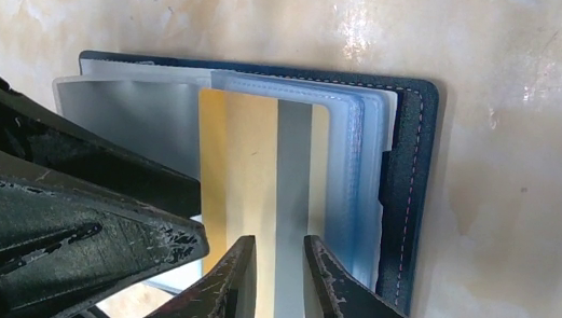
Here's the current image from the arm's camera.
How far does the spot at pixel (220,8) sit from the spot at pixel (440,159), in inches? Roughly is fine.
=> ~4 in
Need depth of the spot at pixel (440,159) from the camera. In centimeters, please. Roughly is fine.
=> ~13 cm
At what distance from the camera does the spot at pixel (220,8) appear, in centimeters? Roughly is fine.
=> ~17 cm
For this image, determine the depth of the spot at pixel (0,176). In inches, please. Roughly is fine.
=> ~5 in
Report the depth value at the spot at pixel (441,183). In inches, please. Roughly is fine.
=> ~5 in
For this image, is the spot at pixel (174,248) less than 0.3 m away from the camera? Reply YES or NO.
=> YES
